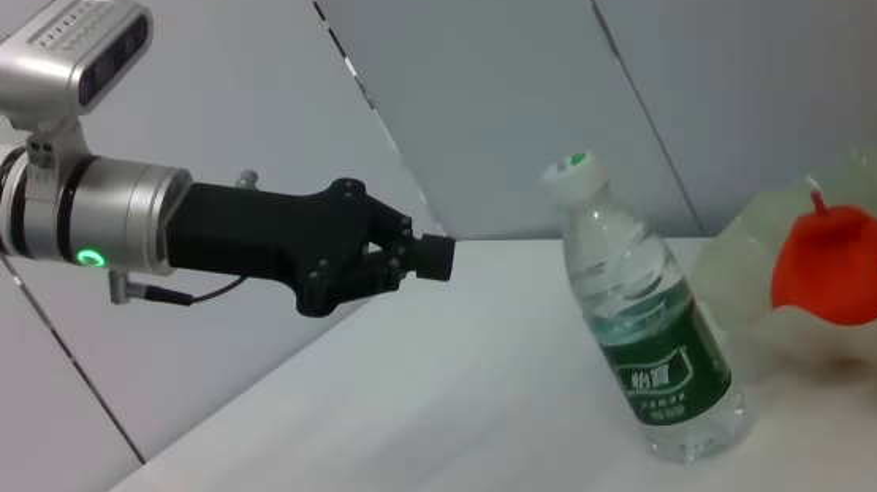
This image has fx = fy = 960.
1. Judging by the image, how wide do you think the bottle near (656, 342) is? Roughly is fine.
6 cm
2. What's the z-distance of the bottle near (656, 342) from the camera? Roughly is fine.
50 cm
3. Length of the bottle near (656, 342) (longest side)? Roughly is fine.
18 cm
